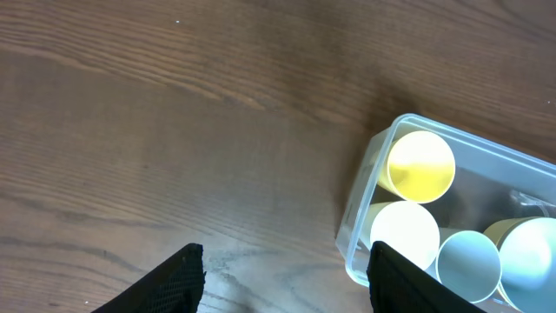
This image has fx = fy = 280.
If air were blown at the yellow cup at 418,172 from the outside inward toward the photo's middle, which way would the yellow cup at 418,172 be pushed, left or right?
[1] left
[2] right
[1] left
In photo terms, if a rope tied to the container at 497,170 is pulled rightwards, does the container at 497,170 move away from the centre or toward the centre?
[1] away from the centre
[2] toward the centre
[1] away from the centre
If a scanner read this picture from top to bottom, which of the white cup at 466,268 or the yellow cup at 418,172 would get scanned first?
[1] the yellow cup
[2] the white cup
[1] the yellow cup
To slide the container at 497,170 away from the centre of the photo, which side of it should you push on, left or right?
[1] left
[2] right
[1] left
